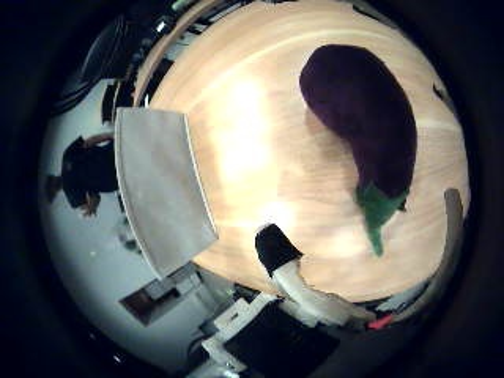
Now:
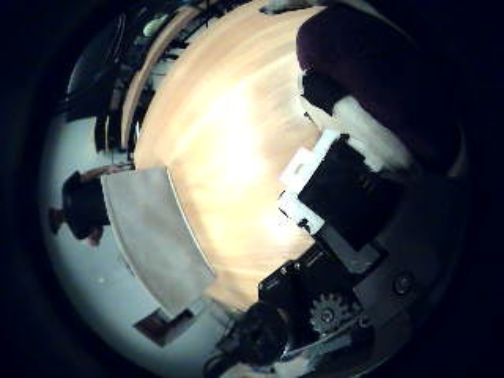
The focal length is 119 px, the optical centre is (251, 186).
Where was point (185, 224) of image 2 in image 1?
[193, 169]
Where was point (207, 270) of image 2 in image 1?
[208, 225]
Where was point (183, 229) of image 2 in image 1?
[191, 173]
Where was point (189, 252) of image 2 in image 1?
[193, 201]
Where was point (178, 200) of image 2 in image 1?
[191, 145]
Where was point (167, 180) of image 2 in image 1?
[183, 125]
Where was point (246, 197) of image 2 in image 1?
[272, 128]
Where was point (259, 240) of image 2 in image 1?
[278, 175]
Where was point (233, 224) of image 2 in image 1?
[252, 160]
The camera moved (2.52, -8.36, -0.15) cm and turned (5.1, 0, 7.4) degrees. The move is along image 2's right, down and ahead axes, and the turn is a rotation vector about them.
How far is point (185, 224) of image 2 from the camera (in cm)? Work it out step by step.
Match in image 1: (193, 169)
Lens distortion: too large to triangulate
Depth by eye ≈ 24.5 cm
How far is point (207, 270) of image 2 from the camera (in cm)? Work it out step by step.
Match in image 1: (208, 225)
Lens distortion: too large to triangulate
Depth by eye ≈ 24.2 cm
